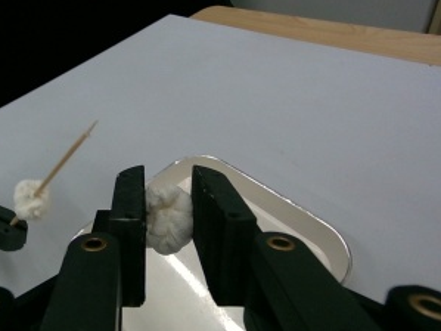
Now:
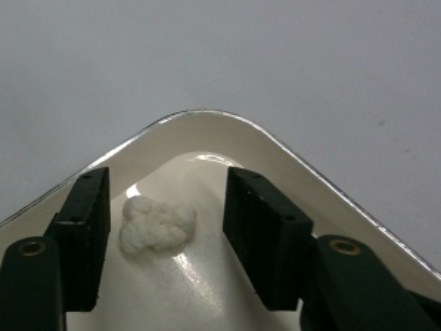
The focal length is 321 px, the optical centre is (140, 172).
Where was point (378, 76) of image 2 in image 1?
[283, 133]
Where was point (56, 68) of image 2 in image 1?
[129, 151]
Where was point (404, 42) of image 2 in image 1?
[297, 116]
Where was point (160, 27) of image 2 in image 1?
[177, 126]
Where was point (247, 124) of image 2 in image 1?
[214, 158]
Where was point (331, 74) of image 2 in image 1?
[260, 135]
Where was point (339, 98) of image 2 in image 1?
[264, 145]
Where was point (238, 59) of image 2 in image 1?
[216, 135]
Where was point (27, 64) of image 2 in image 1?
[114, 151]
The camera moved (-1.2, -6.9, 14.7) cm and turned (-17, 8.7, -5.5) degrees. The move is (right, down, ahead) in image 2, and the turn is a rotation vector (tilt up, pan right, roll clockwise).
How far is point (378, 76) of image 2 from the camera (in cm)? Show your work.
In image 1: (283, 133)
Lens distortion: small
Corrected for the turn = (283, 133) rotated by (17, -8.7, 5.5) degrees = (244, 47)
Disparity in x = 244 - 378 = -134 px
Pixels from centre = 244 - 140 = 104 px
Depth = (focal length · move right - pixels from centre · move ahead) / disparity = (321 · (-1.2) - 104 · 14.7) / (-134) = (-385.2 - 1528.8) / (-134) = -1914 / (-134) = 14.3 cm
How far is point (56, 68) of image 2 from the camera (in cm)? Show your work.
In image 1: (129, 151)
Lens distortion: small
Corrected for the turn = (129, 151) rotated by (17, -8.7, 5.5) degrees = (84, 46)
Disparity in x = 84 - 56 = 28 px
Pixels from centre = 84 - 140 = -56 px
Depth = (focal length · move right - pixels from centre · move ahead) / disparity = (321 · (-1.2) - (-56) · 14.7) / 28 = (-385.2 - (-823.2)) / 28 = 438 / 28 = 15.6 cm
